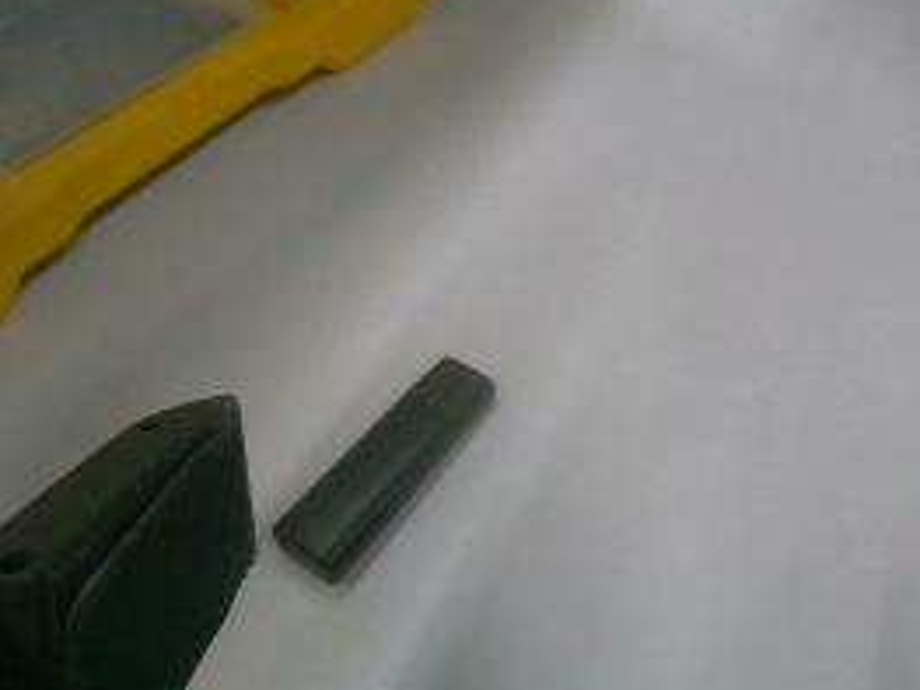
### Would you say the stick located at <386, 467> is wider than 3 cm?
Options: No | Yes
No

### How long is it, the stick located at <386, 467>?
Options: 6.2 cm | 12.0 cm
6.2 cm

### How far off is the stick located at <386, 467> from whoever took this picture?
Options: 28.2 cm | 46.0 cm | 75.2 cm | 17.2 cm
17.2 cm

